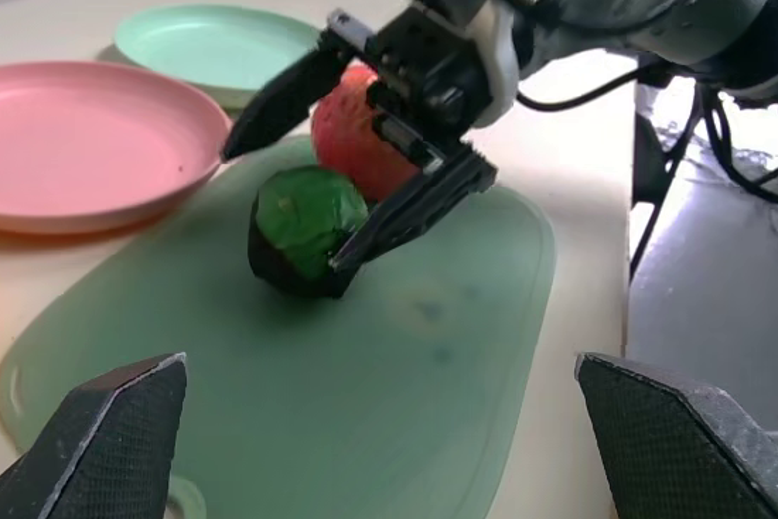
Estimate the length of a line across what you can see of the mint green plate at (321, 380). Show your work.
Real size: about 21.3 cm
Edge pixels: (44, 311), (513, 429)
Size in the image = sqrt((513 - 44)^2 + (429 - 311)^2) = 484 px
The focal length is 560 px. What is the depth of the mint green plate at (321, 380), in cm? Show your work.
Depth = focal length * real size / size in the image = 560 * 21.3 / 484 = 24.6 cm
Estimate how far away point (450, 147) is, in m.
0.235
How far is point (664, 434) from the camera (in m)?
0.076
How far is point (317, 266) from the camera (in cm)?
24.1
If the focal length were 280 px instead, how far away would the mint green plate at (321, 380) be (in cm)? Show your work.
Depth = focal length * real size / size in the image = 280 * 21.3 / 484 = 12.3 cm
